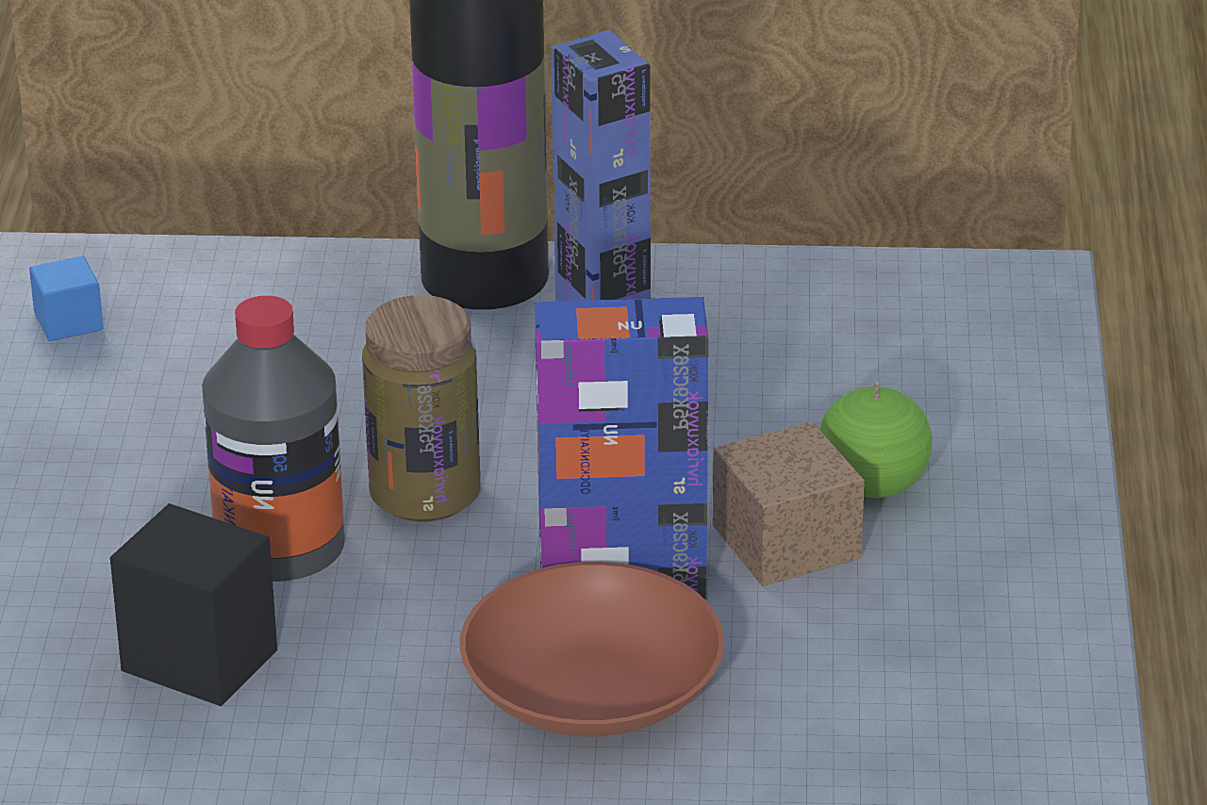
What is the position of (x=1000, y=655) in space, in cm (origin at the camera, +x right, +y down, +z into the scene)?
(20.5, 13.1, 202.5)

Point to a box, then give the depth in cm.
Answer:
(601, 170), 217.9 cm

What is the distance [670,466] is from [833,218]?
2.408 ft

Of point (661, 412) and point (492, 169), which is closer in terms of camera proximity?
point (661, 412)

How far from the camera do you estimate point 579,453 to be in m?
2.009

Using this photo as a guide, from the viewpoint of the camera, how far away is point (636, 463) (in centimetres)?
201.4

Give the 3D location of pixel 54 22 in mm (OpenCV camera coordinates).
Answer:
(-373, -258, 2662)

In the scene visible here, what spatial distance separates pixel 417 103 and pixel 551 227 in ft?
1.622

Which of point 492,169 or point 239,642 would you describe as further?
point 492,169

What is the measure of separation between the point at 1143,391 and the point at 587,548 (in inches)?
57.68

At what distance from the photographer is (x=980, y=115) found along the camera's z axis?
2670mm

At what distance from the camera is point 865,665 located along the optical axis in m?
2.020

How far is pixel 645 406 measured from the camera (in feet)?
6.543

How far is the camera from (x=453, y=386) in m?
2.078

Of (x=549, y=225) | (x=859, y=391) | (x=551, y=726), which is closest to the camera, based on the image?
(x=551, y=726)

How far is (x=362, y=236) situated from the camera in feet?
9.013

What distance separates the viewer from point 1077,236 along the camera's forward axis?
363.8 cm

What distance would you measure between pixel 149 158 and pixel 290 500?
2.348ft
